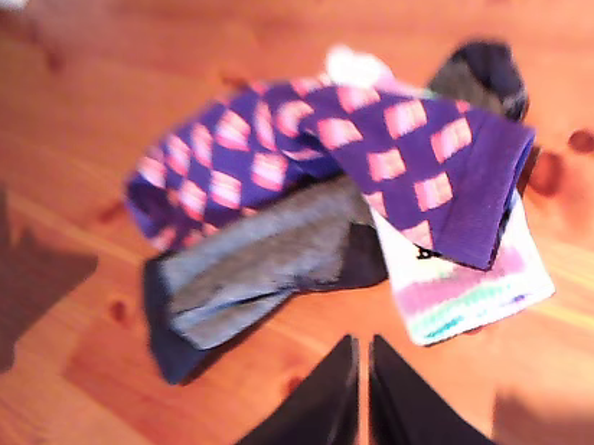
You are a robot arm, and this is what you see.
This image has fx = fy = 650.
From the camera, how far is the surface at <121, 163>? Reply in plain English.
Answer:
Roughly 52.4 cm from the viewpoint.
Along the viewing direction, how far away is the dark grey sock at <258, 265>? Reply in plain English.
Answer:
Somewhere near 36.8 cm.
Estimate the real-world distance between the dark grey sock at <258, 265> and the surface at <574, 128>. Reply in plain English.
Answer:
Around 18.5 cm.
How far from the camera would you say the surface at <105, 154> is? Reply in plain English.
Answer:
Looks like 53.9 cm.
what's the real distance the surface at <43, 77> to the surface at <121, 102>
Reply in plain English.
Answer:
Somewhere around 13.4 cm.
Which is farther away in this picture, the surface at <574, 128> or the surface at <43, 77>? Reply in plain English.
Answer:
The surface at <43, 77> is the farther one.
is the surface at <121, 102> further away than 100 cm from cam
Answer:
No.
